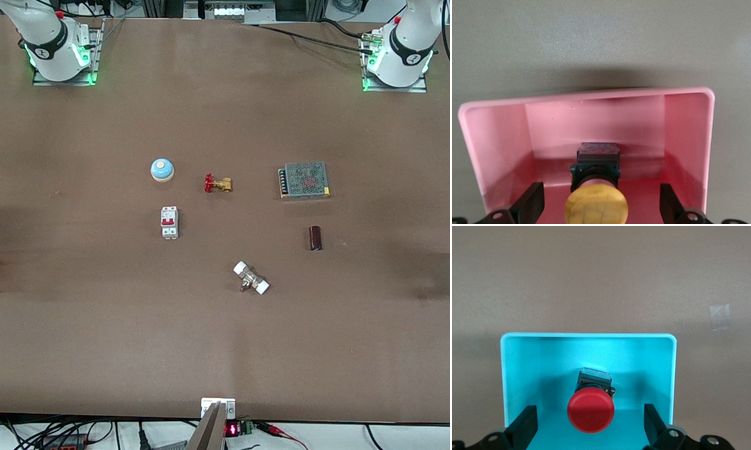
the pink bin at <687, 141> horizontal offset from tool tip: Right 6.5 centimeters
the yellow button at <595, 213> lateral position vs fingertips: Left 0.2 centimeters
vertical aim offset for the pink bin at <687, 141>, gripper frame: Up 4.1 centimeters
